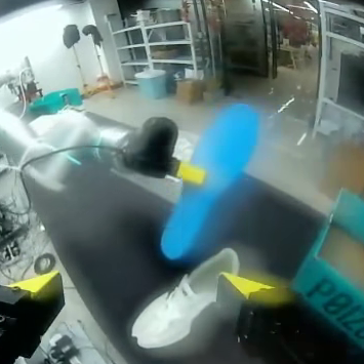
Q1. How far from the camera would you say the shoe at (180, 307) is?
A1. ~0.4 meters

Q2. I'd like to know the distance between the surface at (314, 165) and the shoe at (180, 307).
A2. ~2.3 meters

Q3. Which lies at a shorter distance from the camera: the surface at (180, 104) or the surface at (327, 166)?
A3. the surface at (327, 166)

Q4. So how far away from us is the surface at (314, 165) in this picture?
A4. ~2.1 meters

Q5. the surface at (252, 53) further than 6.9 meters from cam
A5. no

